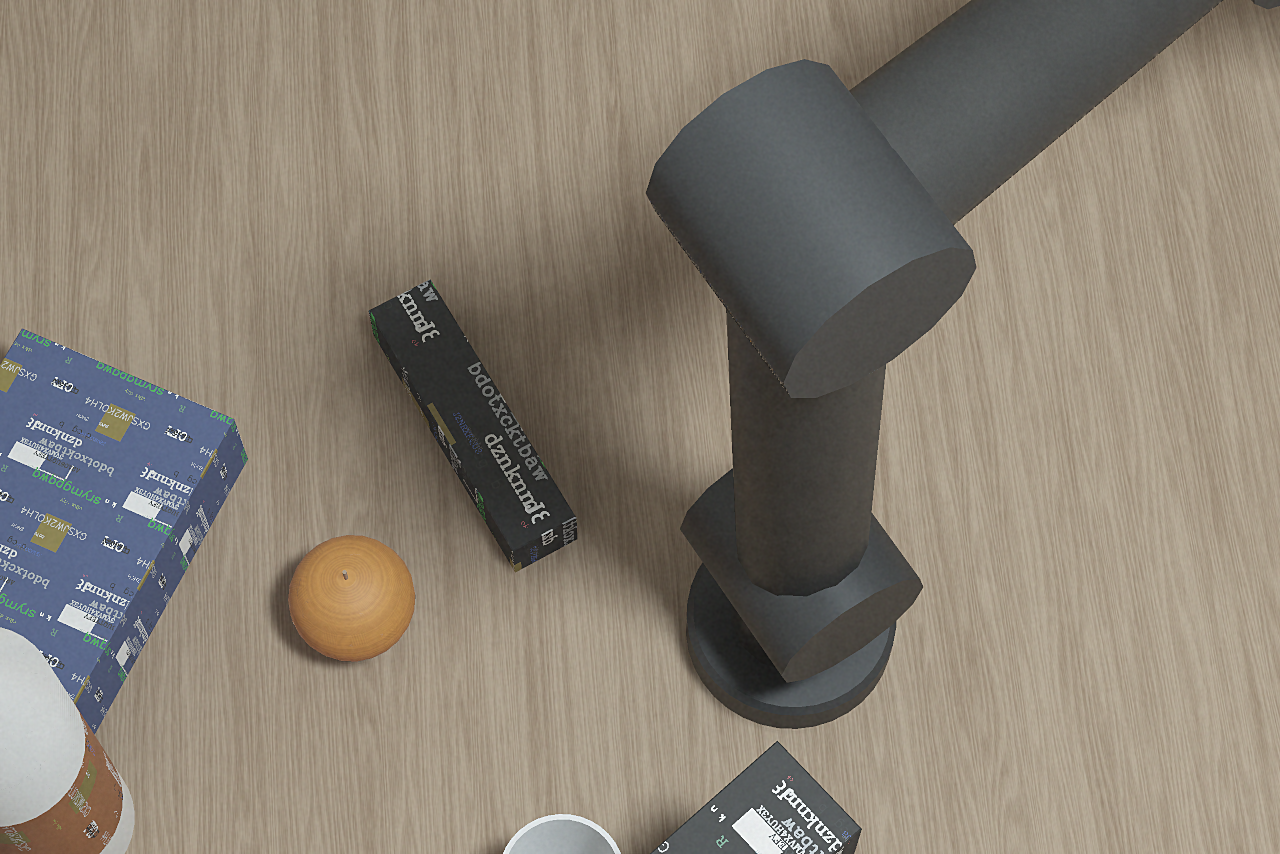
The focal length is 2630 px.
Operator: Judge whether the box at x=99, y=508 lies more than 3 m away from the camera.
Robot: no
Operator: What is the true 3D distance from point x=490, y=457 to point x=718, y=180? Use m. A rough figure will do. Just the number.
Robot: 0.6
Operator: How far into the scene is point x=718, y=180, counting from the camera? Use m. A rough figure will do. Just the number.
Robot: 1.1
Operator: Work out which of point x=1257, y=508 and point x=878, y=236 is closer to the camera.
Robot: point x=878, y=236
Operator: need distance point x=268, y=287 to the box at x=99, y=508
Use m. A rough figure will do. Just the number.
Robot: 0.2
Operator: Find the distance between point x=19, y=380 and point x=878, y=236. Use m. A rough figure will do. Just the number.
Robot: 0.7
